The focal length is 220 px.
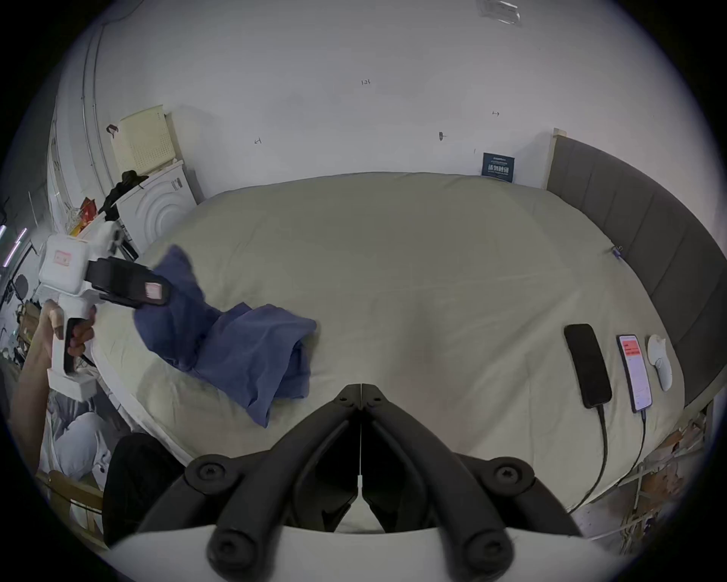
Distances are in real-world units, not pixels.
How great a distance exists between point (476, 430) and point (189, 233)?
1.092m

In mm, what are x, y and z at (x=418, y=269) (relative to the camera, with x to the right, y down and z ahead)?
(100, -39, 384)

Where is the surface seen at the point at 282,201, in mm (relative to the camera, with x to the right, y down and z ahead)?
(-314, -346, 746)

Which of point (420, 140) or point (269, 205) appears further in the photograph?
point (420, 140)

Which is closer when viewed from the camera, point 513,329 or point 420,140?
point 513,329

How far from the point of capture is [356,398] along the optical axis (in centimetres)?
9.1

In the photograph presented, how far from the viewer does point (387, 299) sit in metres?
0.342

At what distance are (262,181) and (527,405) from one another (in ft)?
4.824

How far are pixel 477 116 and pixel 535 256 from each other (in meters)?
0.808

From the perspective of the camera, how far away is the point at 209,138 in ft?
2.935

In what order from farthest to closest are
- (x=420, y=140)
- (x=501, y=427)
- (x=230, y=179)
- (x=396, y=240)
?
(x=230, y=179) > (x=420, y=140) > (x=396, y=240) > (x=501, y=427)

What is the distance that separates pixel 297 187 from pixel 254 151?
0.476 metres

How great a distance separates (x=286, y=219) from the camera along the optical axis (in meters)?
0.608

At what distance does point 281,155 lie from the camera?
0.980m

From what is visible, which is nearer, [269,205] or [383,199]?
[383,199]

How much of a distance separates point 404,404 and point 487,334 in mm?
157

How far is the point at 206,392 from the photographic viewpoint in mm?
244

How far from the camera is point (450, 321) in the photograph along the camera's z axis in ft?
0.985

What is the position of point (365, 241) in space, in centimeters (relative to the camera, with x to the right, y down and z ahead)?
(0.3, -11.0, 46.5)

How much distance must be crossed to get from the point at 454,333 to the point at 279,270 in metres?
0.350

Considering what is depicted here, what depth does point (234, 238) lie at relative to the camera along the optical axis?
0.565 meters

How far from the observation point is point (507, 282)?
1.114ft

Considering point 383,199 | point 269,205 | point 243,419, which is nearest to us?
point 243,419
